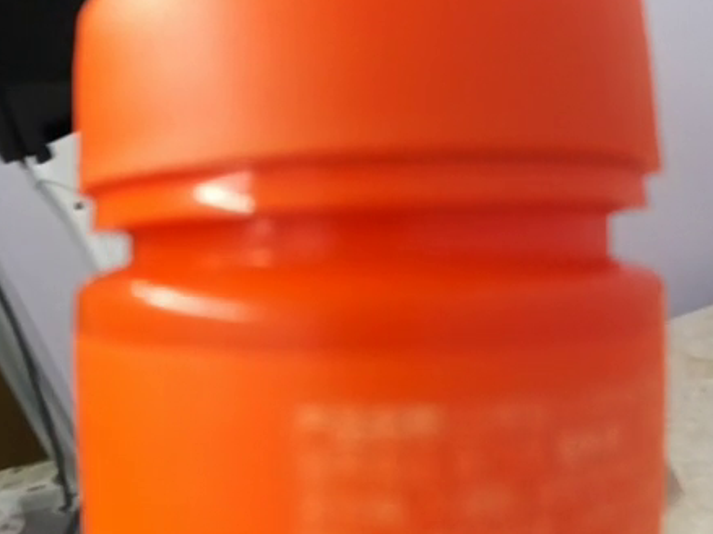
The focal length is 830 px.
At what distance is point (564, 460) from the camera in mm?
54

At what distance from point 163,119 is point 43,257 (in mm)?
766

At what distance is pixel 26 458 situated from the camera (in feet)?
4.867

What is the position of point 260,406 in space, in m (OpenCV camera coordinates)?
(-0.006, 0.009, 0.053)

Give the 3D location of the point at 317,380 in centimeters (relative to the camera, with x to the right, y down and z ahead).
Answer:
(-0.2, 0.7, 5.2)

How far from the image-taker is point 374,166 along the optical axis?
5.1 centimetres

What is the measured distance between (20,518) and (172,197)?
835 mm

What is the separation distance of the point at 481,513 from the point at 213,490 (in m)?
0.018

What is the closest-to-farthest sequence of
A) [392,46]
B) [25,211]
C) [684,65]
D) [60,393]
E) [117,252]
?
[392,46] < [117,252] < [684,65] < [25,211] < [60,393]

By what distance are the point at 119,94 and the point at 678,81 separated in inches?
27.88

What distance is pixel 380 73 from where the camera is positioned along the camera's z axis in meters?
0.050

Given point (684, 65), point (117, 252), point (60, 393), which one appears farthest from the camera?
point (60, 393)

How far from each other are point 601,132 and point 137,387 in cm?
3.7

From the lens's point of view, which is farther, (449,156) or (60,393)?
(60,393)

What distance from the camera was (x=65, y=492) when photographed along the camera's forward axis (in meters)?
0.796

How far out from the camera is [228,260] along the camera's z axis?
2.22 inches

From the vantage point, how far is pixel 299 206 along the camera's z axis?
0.172 ft

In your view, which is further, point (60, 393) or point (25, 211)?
point (60, 393)

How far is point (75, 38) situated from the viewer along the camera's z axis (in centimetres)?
14.8

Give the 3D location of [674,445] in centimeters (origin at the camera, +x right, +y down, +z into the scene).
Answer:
(22.5, 12.7, 55.9)

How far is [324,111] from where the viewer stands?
0.164 feet
